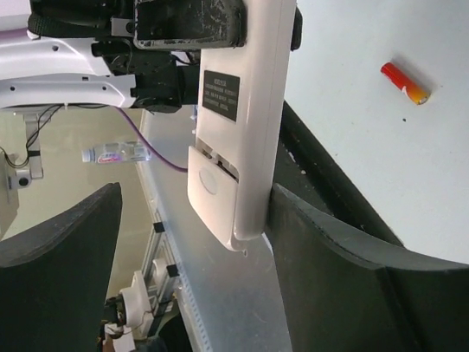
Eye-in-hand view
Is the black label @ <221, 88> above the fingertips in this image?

Yes.

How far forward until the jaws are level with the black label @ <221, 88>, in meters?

0.026 meters.

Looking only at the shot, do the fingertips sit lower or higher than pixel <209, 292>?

Higher.

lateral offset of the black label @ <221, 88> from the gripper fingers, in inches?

0.5 inches right.

